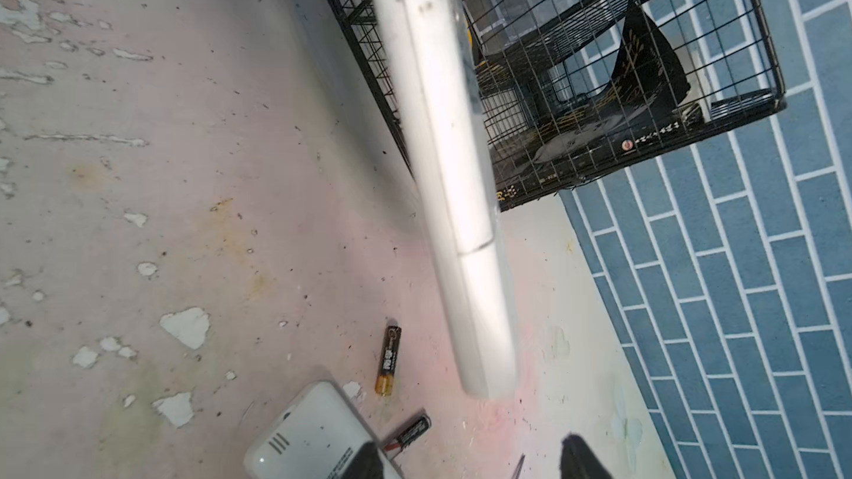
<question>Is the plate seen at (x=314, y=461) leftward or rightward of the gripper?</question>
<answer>The answer is left.</answer>
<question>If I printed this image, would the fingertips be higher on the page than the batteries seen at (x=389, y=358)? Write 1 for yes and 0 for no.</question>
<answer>0.</answer>
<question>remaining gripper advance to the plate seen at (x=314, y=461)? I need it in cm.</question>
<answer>7.7 cm or so.</answer>
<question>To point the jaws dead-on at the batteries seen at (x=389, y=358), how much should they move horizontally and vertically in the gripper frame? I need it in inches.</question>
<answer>It's 2.0 in left and 4.3 in down in the gripper's frame.</answer>
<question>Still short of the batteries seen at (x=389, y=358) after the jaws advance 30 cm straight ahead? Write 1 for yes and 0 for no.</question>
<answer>0</answer>
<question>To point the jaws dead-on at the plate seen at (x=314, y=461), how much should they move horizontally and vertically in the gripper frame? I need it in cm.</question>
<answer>Aligning the claw with the plate seen at (x=314, y=461) in the gripper's frame takes 8.0 cm left and 11.0 cm down.</answer>
